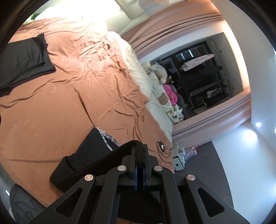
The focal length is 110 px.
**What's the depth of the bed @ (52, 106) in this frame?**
roughly 10.5 inches

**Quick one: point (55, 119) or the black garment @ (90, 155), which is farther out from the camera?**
the black garment @ (90, 155)

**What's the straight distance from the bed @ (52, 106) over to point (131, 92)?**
roughly 26.6 inches

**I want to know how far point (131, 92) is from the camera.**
roughly 34.3 inches

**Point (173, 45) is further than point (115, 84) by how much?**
roughly 21.3 inches

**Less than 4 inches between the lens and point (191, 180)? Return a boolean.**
true

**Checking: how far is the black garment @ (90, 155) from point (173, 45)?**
roughly 66.0 inches

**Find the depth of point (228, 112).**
roughly 55.5 inches

